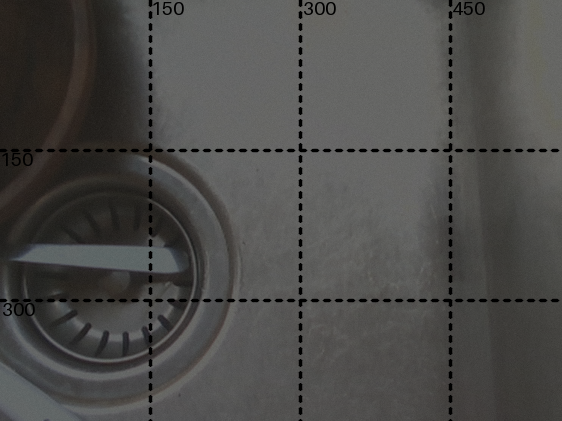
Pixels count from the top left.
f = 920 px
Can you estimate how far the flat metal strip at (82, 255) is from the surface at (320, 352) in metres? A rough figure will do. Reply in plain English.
Estimated: 0.12 m.

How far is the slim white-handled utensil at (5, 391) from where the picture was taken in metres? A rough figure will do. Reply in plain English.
Maybe 0.41 m.

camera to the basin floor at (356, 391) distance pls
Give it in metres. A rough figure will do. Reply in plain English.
Roughly 0.42 m from the viewpoint.

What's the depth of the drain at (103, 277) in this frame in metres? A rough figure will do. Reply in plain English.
0.43 m.

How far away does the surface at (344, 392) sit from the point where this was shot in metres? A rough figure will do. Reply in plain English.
0.42 m from the camera.

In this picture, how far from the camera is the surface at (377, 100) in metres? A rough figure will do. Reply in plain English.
Estimated at 0.43 m.

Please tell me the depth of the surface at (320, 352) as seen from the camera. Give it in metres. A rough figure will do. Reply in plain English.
It's 0.42 m away.

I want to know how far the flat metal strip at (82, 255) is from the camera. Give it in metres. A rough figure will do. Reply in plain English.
The depth is 0.43 m.

